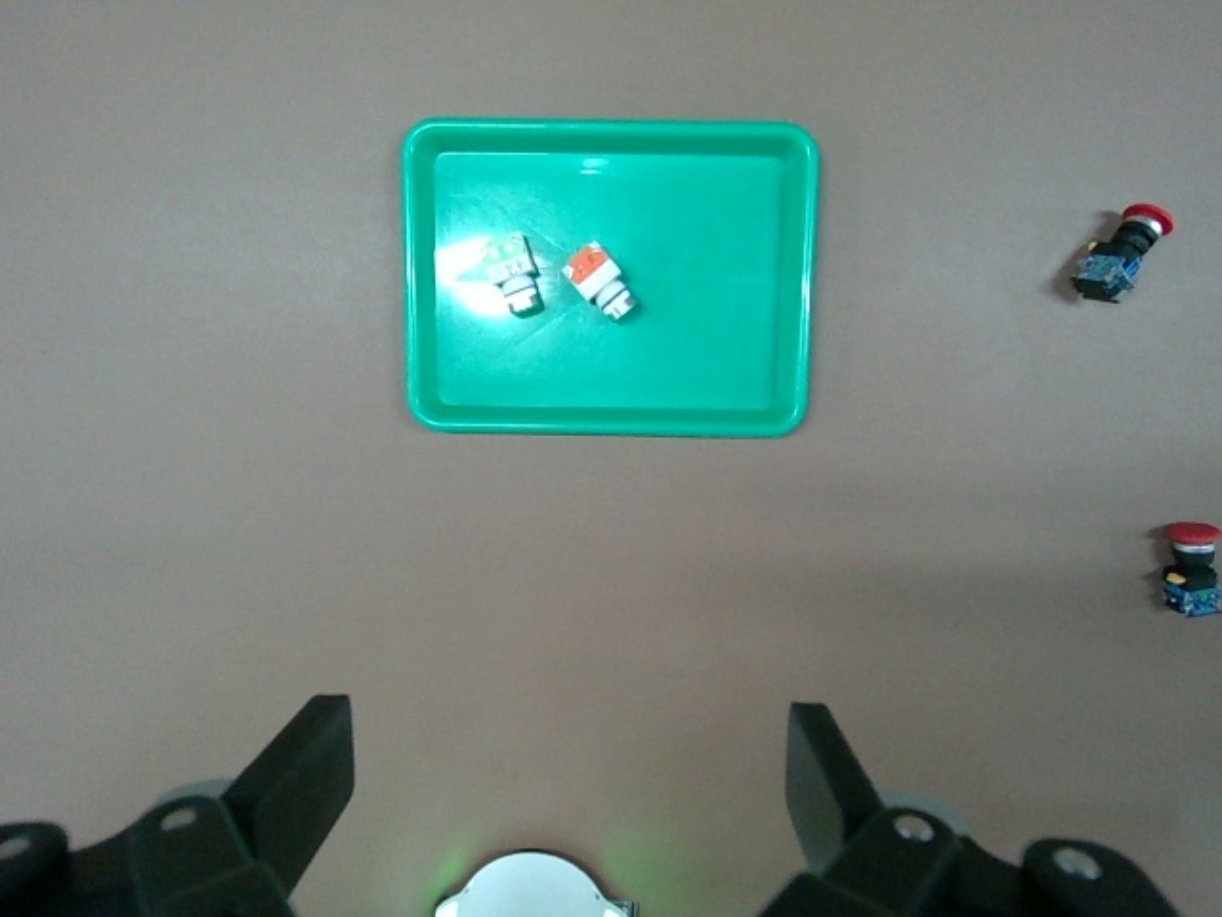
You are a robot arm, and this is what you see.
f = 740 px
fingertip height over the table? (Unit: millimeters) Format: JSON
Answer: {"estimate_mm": 495}
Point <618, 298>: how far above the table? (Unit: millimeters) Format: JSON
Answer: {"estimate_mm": 27}
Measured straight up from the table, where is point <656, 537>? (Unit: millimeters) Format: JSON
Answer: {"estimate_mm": 0}
